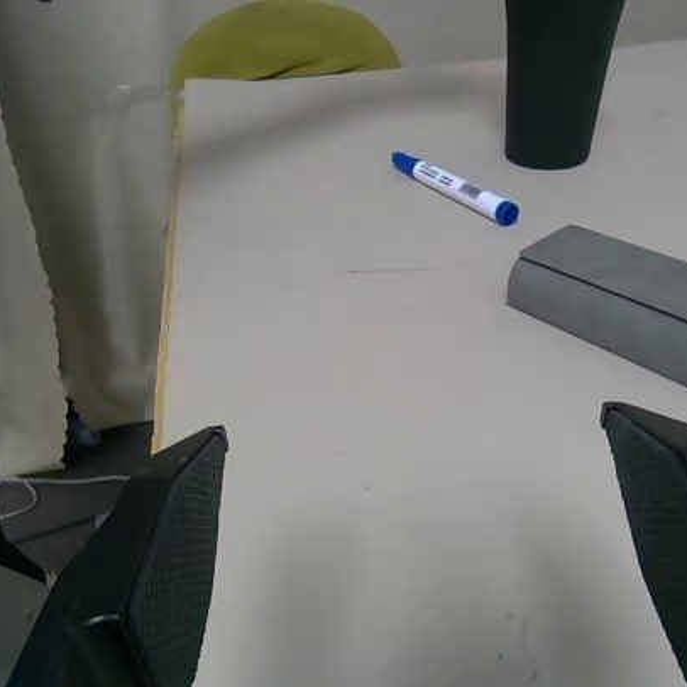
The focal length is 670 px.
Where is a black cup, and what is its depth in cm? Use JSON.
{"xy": [560, 38], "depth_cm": 42.8}
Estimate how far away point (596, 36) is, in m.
0.429
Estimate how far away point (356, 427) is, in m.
0.274
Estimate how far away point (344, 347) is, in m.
0.319
